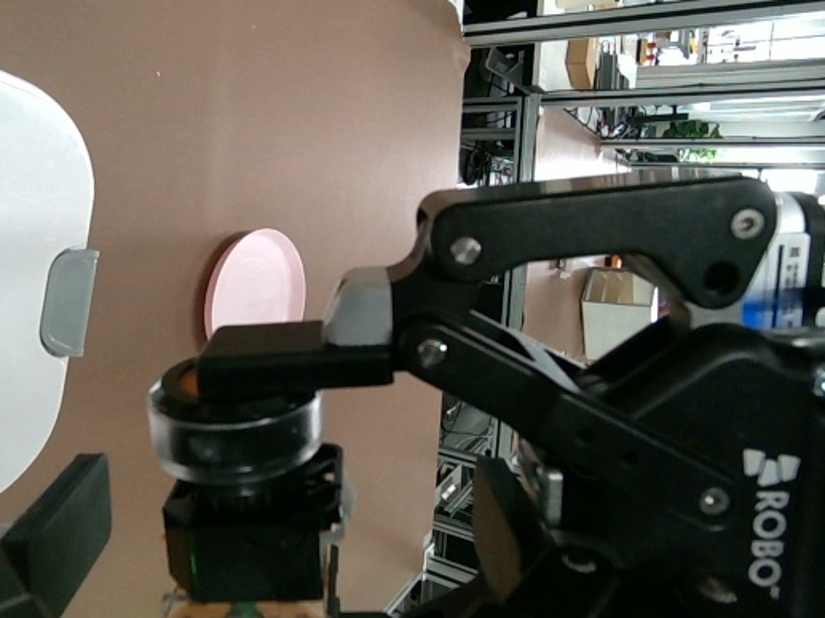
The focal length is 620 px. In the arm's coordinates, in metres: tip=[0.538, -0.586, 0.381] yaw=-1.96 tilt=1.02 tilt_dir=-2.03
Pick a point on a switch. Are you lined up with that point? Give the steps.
Switch: at (241, 479)
Where the gripper would land if lowered straight down: (291, 489)
Offset right in the image ≈ -0.019 m
Offset up in the image ≈ 0.012 m
Image right, in the arm's axes = (cos(yaw), sin(yaw)) = (cos(-1.96), sin(-1.96)) = (-0.379, -0.925)
Image up, in the arm's axes = (-sin(yaw), cos(yaw)) = (0.925, -0.379)
Move = offset right × image right + offset up × image up = -0.019 × (-0.379, -0.925) + 0.012 × (0.925, -0.379) = (0.018, 0.013) m
Goal = tip + move = (0.538, -0.586) + (0.018, 0.013) = (0.556, -0.573) m
Distance to move = √(0.018² + 0.013²) = 0.022 m
Lined up (within 0.02 m)? 0.022 ≥ 0.02, so no
